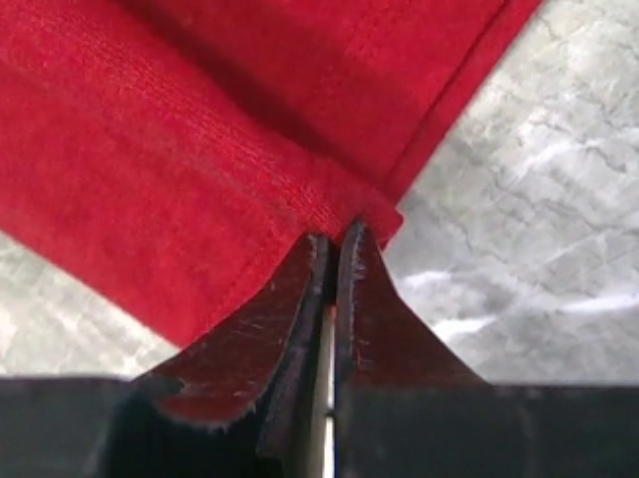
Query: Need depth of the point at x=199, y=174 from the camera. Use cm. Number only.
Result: 17.7
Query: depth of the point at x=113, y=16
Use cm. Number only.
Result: 16.2
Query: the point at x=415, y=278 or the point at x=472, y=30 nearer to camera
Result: point at x=472, y=30
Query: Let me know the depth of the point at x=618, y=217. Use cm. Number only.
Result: 18.2
